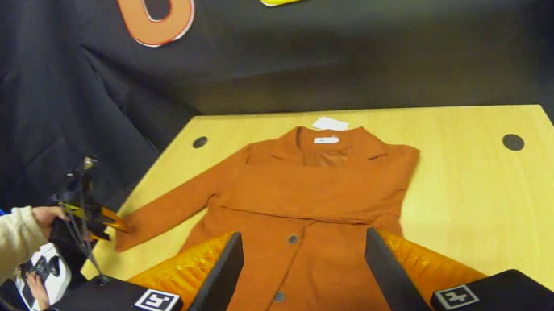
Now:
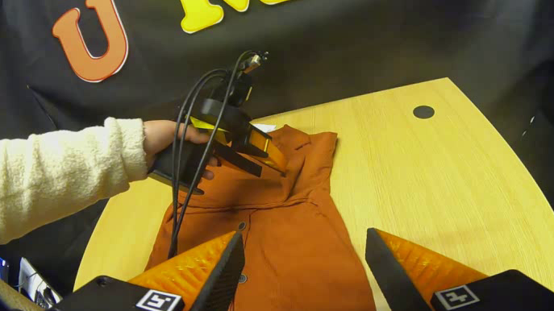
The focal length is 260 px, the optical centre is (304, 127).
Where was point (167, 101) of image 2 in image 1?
[231, 76]
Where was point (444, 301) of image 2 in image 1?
on the gripper
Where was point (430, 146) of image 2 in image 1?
[513, 184]
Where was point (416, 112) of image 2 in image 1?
[505, 140]
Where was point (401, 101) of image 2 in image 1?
[492, 124]
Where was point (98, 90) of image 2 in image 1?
[156, 55]
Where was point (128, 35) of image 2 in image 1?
[195, 0]
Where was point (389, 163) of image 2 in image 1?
[467, 195]
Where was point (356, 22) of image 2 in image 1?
[464, 26]
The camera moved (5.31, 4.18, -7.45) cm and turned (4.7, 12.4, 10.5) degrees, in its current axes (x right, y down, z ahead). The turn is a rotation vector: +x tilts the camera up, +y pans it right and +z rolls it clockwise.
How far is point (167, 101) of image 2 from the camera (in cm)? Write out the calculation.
In image 1: (231, 76)
Lens distortion: too large to triangulate
Estimated depth: about 66.6 cm
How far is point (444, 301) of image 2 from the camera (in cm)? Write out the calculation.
In image 1: it moves with the camera, so can't triangulate
Estimated depth: about 6.2 cm
